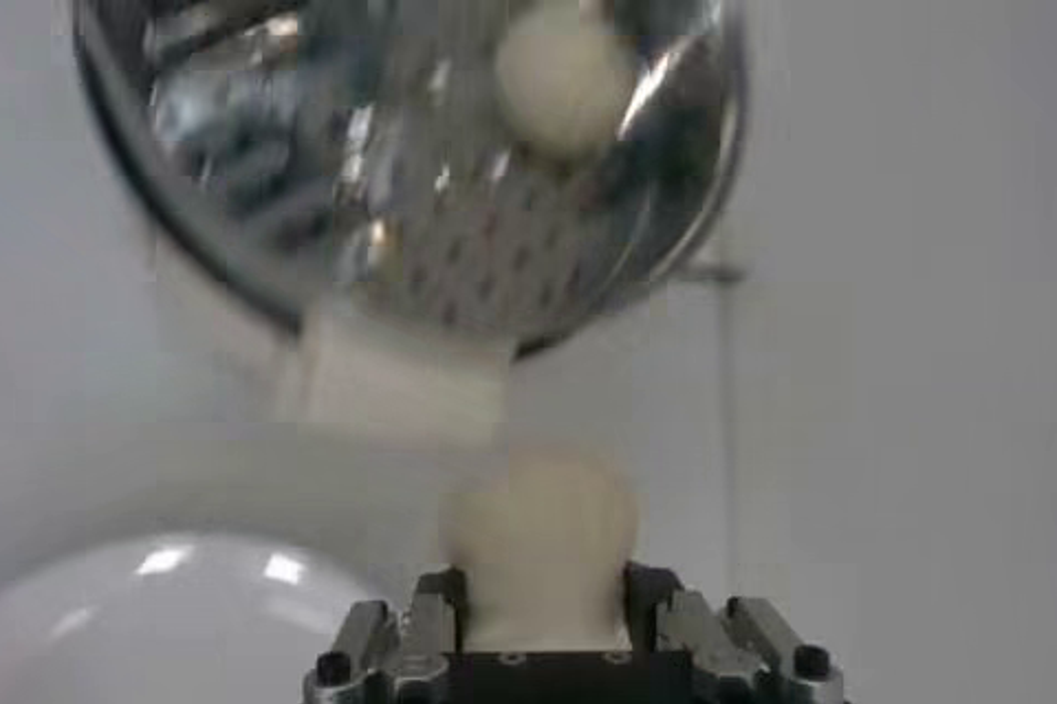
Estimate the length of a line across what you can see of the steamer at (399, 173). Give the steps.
Actual size ~ 26.0 cm
Endpoints: (128, 173), (732, 173)
Apparent size = 732 - 128 = 604 px
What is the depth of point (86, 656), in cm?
38.9
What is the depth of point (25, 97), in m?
0.420
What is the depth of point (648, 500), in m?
0.543
